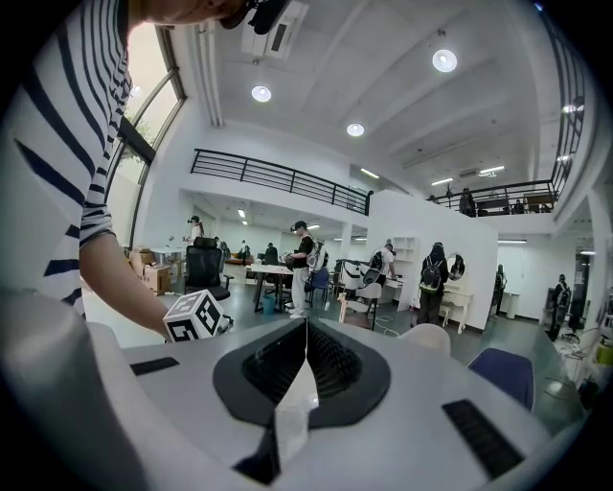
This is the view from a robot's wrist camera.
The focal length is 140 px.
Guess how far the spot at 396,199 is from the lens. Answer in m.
Maybe 3.996 metres.
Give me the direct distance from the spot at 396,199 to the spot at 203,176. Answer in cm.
That's roughly 566.8 centimetres.
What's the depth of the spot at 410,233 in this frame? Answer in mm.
Its depth is about 3465 millimetres.
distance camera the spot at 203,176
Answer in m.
Approximately 3.243 metres.
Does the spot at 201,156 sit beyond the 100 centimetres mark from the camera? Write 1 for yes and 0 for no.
1
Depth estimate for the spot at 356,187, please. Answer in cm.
About 673.0 centimetres.
